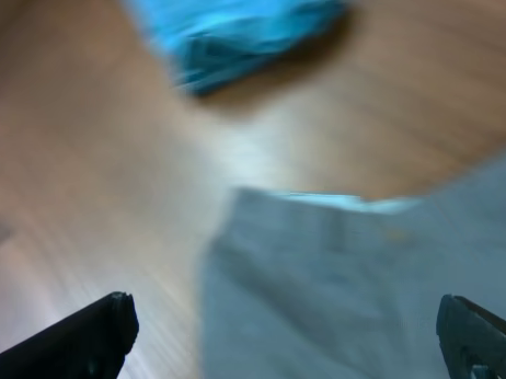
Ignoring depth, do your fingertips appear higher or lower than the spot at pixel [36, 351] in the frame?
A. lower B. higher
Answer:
B. higher
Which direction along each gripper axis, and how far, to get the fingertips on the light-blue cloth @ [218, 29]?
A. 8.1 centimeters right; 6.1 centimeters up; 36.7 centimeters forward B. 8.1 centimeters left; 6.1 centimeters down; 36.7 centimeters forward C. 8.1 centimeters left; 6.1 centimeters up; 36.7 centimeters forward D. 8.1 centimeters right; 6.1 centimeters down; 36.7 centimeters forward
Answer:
C. 8.1 centimeters left; 6.1 centimeters up; 36.7 centimeters forward
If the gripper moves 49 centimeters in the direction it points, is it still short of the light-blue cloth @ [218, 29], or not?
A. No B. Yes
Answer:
A. No
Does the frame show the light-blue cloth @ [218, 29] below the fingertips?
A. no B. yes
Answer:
A. no
